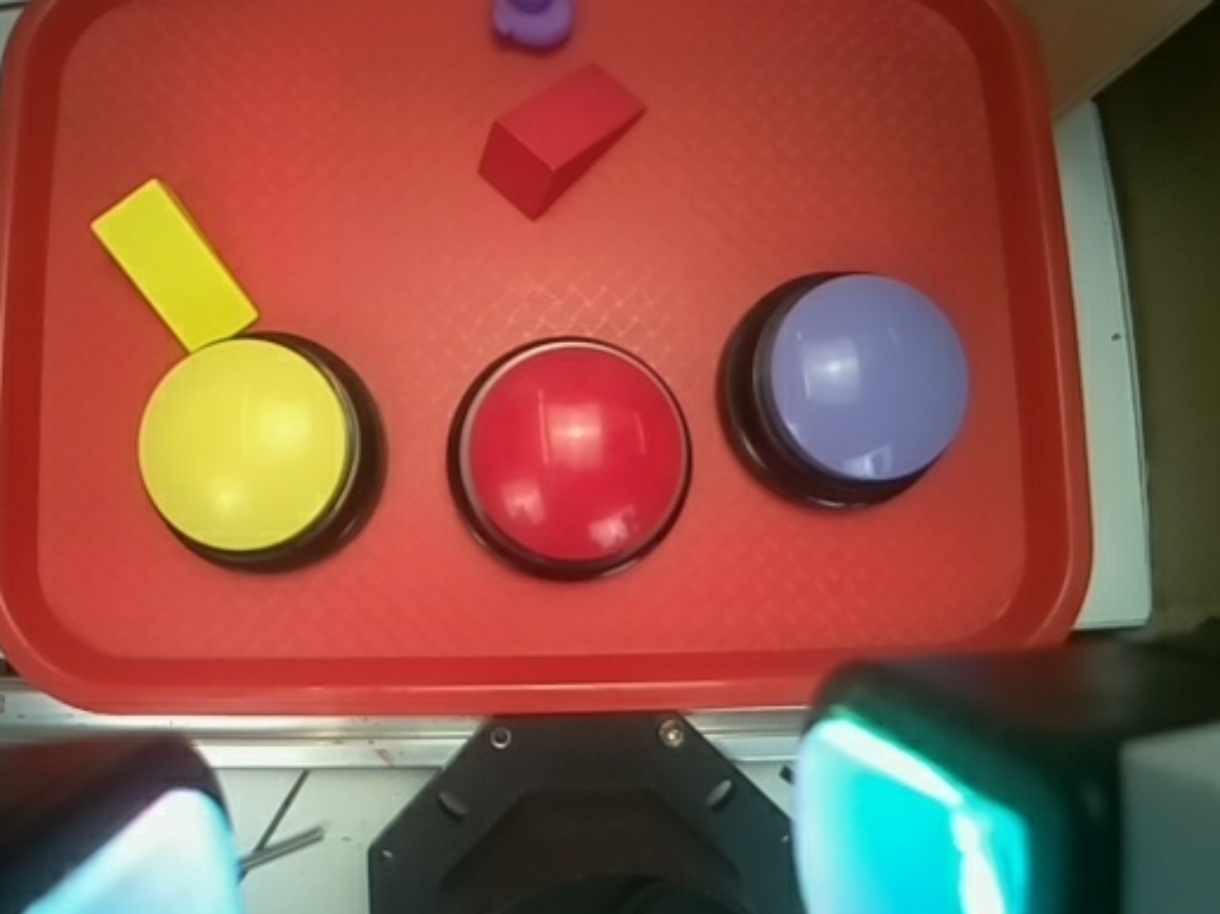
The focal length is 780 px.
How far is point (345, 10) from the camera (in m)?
0.30
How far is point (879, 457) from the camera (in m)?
0.26
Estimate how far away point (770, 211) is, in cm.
30.1
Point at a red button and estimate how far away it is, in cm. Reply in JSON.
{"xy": [574, 452], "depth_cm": 25.5}
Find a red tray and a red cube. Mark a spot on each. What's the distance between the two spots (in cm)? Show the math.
Red tray: at (1034, 353), depth ≈ 29.1 cm
Red cube: at (558, 138), depth ≈ 28.6 cm
Offset across the image ≈ 20.1 cm
Depth offset = 29.1 − 28.6 = 0.5 cm
Total distance = √(offset across the image² + depth offset²) = √(20.1² + 0.5²) = 20.1 cm
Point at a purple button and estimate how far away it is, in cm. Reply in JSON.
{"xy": [857, 381], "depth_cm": 26.1}
